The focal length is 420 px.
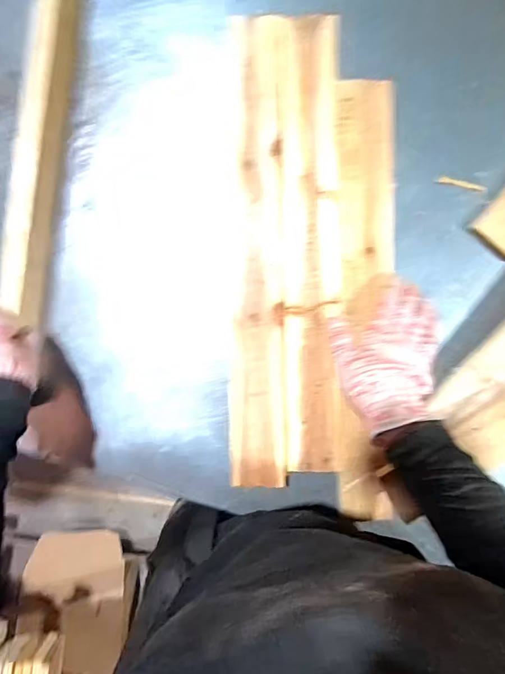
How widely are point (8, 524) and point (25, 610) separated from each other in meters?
0.275

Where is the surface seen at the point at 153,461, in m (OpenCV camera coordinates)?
(-0.119, 0.150, 0.500)

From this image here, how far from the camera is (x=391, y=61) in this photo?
0.504m

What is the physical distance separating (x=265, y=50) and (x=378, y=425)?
412 millimetres

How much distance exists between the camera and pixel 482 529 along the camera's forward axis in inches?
13.08

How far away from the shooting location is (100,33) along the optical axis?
1.535ft

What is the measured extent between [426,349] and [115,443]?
0.366 m

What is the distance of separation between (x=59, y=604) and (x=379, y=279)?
117.7cm

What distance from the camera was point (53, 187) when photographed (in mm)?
478

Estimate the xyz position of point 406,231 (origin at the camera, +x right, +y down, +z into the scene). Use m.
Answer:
(0.183, -0.125, 0.495)

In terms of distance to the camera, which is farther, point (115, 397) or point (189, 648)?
point (115, 397)

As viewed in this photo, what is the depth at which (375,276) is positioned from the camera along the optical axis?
0.466m

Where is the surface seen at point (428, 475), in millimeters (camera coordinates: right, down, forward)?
(155, 121, 365)

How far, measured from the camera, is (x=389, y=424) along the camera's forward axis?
1.289 feet

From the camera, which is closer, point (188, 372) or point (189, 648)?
point (189, 648)

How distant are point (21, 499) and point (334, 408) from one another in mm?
1188

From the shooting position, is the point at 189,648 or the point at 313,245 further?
the point at 313,245

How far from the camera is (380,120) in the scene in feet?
1.499

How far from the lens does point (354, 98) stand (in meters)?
0.457

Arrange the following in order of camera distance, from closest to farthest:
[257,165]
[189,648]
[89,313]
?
[189,648]
[257,165]
[89,313]

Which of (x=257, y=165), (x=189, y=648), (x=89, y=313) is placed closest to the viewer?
(x=189, y=648)

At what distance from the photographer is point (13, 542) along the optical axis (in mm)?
1258

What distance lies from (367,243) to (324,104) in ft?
0.524
